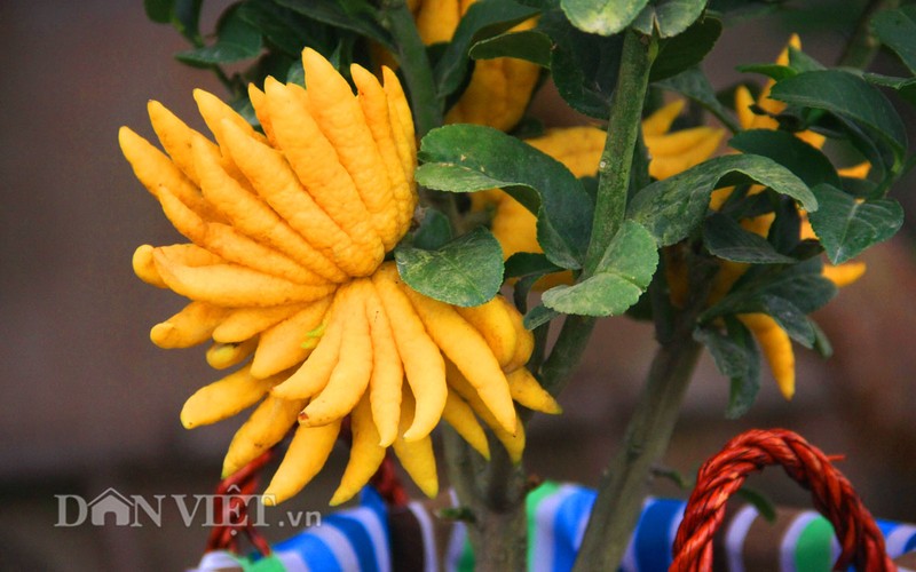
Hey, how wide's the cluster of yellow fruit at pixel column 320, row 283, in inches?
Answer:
5.3 in
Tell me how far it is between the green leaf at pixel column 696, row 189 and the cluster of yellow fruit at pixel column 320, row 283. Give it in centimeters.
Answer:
16.7 cm
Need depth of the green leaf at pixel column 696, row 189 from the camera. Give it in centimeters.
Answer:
61.9 cm
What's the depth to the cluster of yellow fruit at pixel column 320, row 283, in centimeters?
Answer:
62.0 cm
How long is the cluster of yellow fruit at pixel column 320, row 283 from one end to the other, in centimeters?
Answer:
19.7 cm
